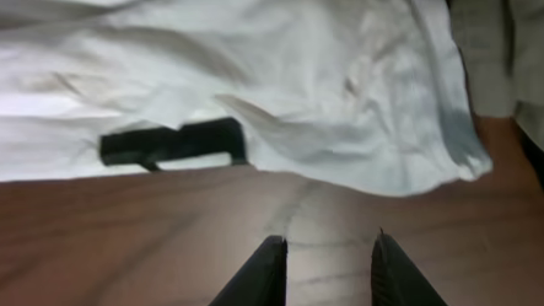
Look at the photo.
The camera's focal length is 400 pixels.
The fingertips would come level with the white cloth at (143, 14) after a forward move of 156 mm.
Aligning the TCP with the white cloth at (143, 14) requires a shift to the left.
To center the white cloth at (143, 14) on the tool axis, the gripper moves 106 mm to the left and 33 mm up.
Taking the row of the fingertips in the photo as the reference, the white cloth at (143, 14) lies above it.
